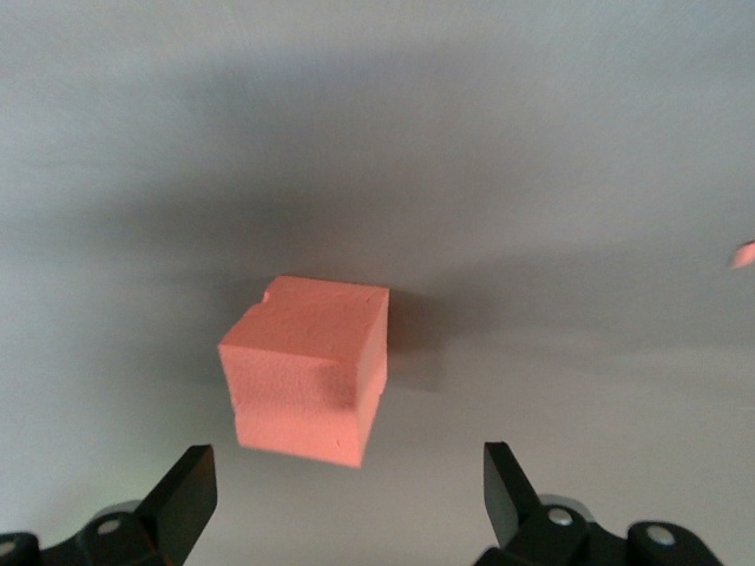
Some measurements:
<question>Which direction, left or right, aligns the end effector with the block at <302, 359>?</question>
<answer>left</answer>
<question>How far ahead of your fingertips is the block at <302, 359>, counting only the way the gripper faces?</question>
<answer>approximately 0.026 m</answer>
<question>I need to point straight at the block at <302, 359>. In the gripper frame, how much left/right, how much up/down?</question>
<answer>left by 0.021 m, then up by 0.027 m</answer>
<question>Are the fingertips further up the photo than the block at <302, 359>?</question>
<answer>no</answer>
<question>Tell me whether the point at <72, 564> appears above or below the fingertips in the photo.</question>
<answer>below</answer>
